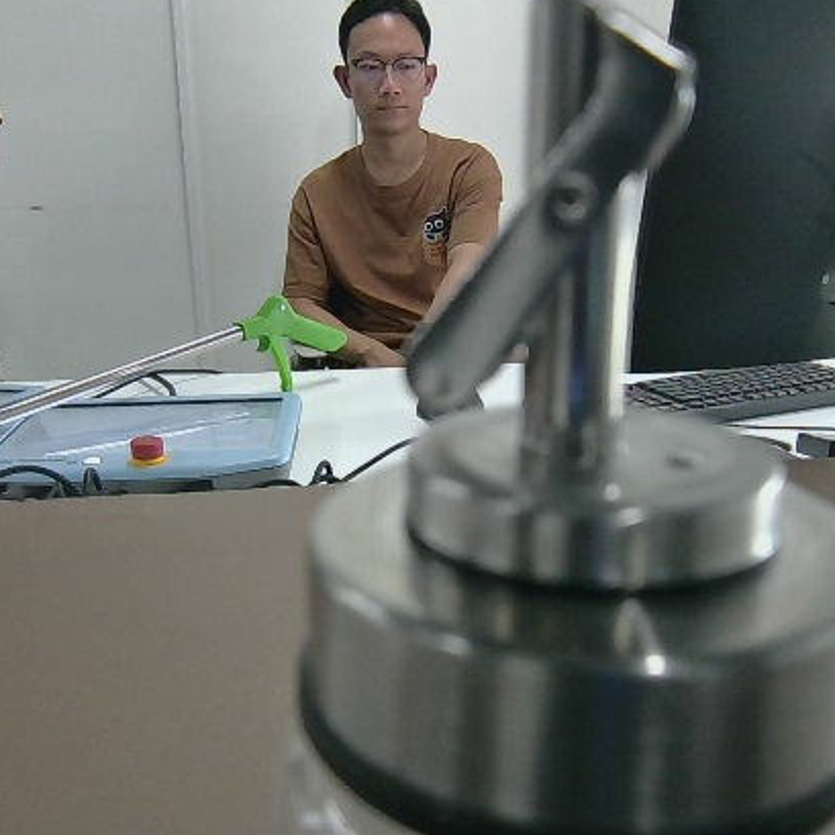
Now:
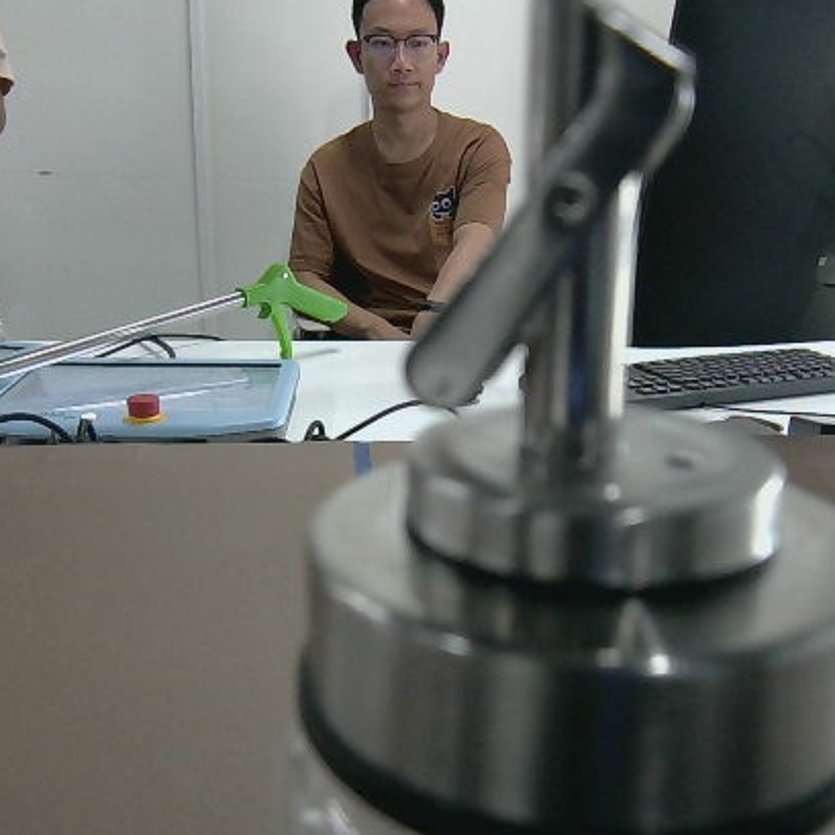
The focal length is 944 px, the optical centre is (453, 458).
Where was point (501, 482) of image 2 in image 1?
moved
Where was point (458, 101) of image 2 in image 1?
[447, 121]
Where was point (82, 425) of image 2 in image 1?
[88, 474]
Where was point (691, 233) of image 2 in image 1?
[693, 257]
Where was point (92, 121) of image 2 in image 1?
[82, 154]
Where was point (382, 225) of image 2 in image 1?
[376, 248]
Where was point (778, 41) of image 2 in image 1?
[775, 63]
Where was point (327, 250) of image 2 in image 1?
[321, 275]
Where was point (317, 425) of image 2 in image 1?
[325, 466]
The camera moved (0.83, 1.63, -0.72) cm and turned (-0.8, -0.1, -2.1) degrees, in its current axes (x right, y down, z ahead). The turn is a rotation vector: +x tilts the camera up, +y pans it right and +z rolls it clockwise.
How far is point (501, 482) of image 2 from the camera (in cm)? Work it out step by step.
Same point in image 1: it moved, so can't triangulate
Depth by eye ≈ 19.7 cm
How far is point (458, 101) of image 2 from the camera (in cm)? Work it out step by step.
Same point in image 1: (447, 121)
Lens distortion: small
Corrected for the turn = (447, 121) rotated by (0.8, 0.1, 2.1) degrees = (461, 106)
Disparity in y = 106 − 101 = 5 px, too small to triangulate
Depth by eye ≈ 238.7 cm
